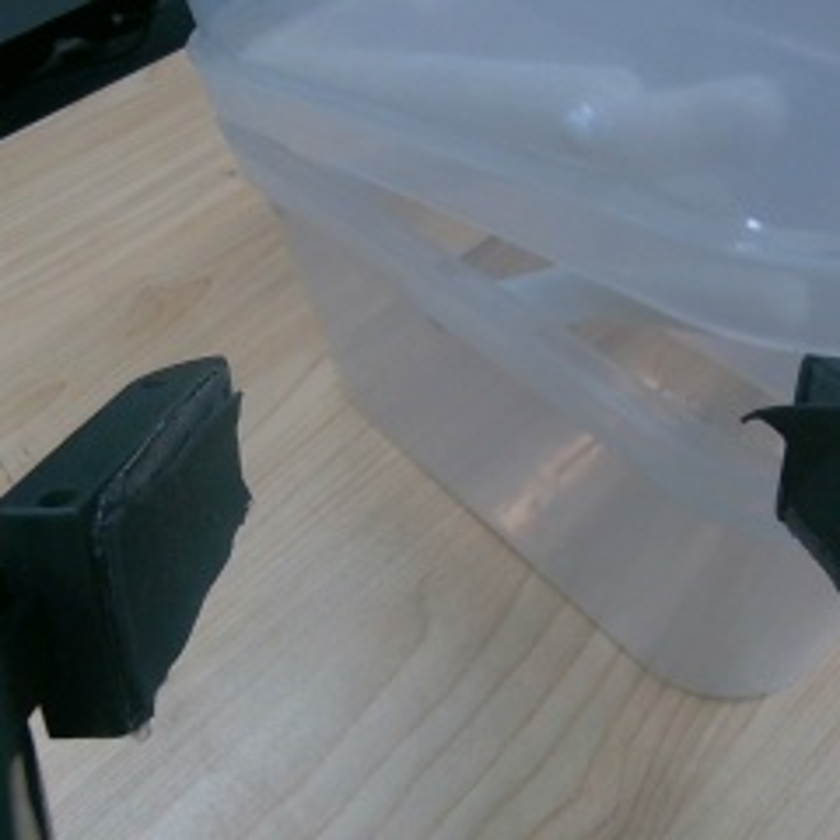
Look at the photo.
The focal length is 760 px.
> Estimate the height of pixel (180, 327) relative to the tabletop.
0.000 metres
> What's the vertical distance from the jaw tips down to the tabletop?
0.105 metres
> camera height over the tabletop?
0.195 metres
